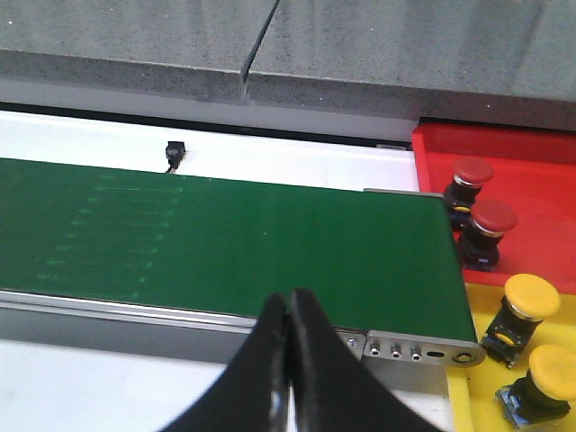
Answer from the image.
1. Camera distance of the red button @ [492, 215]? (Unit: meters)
about 0.387m
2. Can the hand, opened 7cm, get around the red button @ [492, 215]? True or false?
true
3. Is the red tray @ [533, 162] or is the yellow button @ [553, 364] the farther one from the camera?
the red tray
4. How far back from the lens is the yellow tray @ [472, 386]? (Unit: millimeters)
about 354mm
